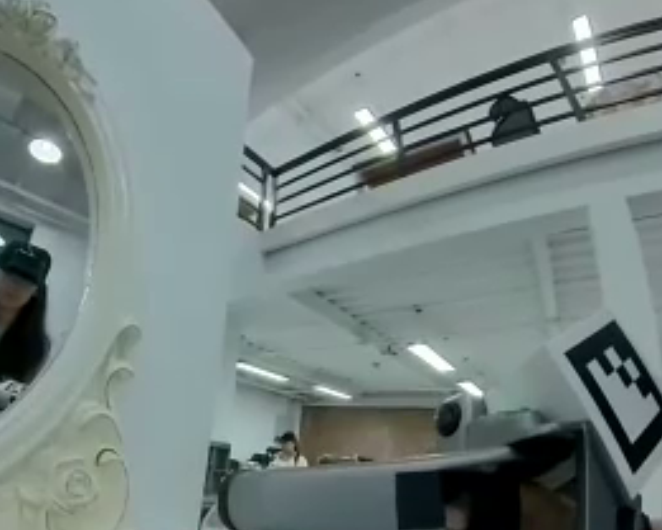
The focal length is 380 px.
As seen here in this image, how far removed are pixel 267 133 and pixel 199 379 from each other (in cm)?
491.1

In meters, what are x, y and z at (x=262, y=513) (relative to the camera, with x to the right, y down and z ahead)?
(-0.016, 0.076, 0.103)

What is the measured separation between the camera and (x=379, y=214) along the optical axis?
9.619 ft

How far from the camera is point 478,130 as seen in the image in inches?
140.21

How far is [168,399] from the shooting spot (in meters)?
0.507

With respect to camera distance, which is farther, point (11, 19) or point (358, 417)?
point (358, 417)

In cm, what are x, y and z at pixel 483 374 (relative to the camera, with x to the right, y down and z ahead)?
(232.3, 151.4, 583.7)

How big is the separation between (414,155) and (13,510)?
3.459m

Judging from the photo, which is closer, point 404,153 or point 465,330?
point 404,153

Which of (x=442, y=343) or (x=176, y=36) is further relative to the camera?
(x=442, y=343)

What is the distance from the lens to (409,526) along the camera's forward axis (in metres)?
0.108

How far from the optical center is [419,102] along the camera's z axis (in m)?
3.667

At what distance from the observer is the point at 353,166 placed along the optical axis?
362.1 cm

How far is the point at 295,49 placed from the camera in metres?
4.570

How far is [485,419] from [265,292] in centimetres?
327.6

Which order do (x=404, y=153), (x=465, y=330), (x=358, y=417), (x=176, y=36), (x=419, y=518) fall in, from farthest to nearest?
(x=358, y=417), (x=465, y=330), (x=404, y=153), (x=176, y=36), (x=419, y=518)

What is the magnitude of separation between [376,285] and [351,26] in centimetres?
293.9

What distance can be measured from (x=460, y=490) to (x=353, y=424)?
582.5 centimetres

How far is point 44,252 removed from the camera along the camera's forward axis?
0.416 metres

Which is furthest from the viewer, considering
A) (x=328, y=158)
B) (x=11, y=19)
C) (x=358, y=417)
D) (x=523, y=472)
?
(x=358, y=417)

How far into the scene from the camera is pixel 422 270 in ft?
10.349

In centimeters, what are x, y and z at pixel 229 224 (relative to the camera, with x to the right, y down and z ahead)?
(-19.7, -8.6, 76.7)

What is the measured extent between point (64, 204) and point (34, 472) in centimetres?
37.7
